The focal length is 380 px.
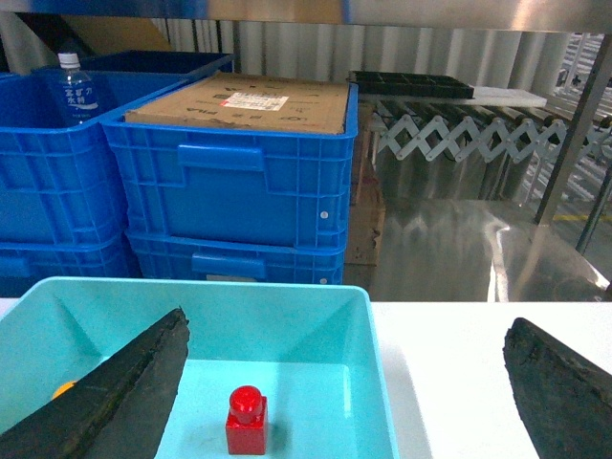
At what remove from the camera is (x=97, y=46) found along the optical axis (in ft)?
4.01

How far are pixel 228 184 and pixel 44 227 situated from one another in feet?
0.82

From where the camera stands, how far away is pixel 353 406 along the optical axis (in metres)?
0.37

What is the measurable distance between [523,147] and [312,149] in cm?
124.9

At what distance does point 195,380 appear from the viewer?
39.3 centimetres

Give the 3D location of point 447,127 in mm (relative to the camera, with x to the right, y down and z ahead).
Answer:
(472, -391, 1342)

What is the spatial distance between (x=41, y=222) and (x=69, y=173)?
89 millimetres

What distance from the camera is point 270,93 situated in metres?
0.72

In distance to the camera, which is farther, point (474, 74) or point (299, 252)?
point (474, 74)

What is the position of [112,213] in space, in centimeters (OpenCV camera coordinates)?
(-27.6, -3.4, 52.5)

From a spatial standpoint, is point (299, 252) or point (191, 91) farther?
point (191, 91)

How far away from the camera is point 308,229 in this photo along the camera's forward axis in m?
0.52

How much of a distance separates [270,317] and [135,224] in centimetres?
27.3

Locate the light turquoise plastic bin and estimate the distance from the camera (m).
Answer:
(378, 382), 0.278 m

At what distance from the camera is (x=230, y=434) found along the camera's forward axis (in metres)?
0.31

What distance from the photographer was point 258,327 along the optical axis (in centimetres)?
39.3

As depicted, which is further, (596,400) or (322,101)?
(322,101)

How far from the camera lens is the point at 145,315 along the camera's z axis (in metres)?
0.39
